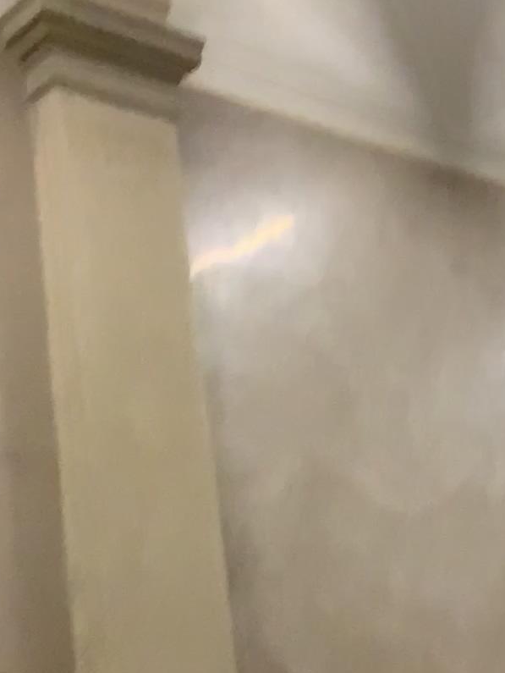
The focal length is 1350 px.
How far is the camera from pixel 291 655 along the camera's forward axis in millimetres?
4917

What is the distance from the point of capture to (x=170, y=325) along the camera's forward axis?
4822mm

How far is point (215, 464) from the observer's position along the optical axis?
481 cm

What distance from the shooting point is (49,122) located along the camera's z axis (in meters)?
4.88

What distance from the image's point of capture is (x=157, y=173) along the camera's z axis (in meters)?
4.97
